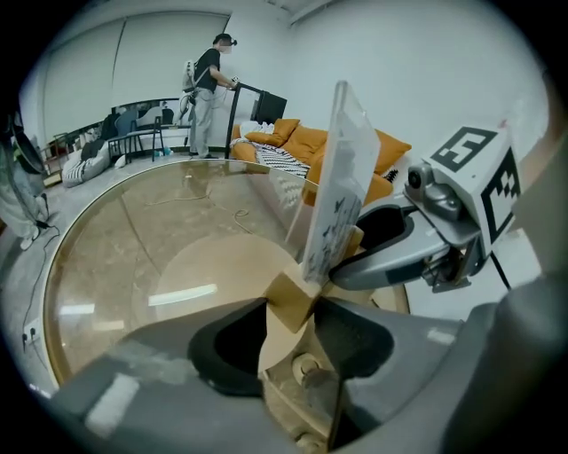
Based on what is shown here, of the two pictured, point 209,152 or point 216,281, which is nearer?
point 216,281

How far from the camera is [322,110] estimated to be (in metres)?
1.019

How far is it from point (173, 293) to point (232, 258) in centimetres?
19.5

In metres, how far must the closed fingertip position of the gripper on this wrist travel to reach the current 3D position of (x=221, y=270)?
0.326

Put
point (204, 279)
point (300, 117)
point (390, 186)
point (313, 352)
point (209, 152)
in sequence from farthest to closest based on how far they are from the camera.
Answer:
point (209, 152)
point (300, 117)
point (390, 186)
point (313, 352)
point (204, 279)

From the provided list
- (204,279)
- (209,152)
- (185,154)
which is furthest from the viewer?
(209,152)

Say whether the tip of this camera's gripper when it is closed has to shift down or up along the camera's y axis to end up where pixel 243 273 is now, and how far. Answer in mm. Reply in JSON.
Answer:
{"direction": "down", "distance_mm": 78}

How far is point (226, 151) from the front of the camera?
4.912 feet

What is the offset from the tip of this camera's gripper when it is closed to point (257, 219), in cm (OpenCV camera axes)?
(-11.4, -8.8, 36.4)

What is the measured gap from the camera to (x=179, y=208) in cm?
31.8

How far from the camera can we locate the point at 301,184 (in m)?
0.410

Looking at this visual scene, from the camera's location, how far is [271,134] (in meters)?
1.339

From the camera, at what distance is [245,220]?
466 millimetres

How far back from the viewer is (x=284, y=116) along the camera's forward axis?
1.511 m

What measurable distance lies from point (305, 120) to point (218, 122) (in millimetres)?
1496

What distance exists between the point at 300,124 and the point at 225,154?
1000 mm

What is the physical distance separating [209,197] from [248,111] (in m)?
1.768

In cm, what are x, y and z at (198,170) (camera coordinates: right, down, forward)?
(-25.3, -16.7, 32.3)

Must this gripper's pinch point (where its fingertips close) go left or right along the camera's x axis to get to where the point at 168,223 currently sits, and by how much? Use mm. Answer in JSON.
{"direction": "left", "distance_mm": 336}

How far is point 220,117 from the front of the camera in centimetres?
164.5

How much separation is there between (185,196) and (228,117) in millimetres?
2288

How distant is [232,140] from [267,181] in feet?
4.901

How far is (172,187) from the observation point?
0.930ft

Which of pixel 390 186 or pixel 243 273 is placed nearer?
pixel 243 273

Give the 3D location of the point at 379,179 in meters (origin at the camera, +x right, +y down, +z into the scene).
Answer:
(0.474, -0.255, 0.587)

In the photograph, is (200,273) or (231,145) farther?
(231,145)

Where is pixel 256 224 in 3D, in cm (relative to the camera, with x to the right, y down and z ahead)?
(-11.4, -1.5, 48.1)
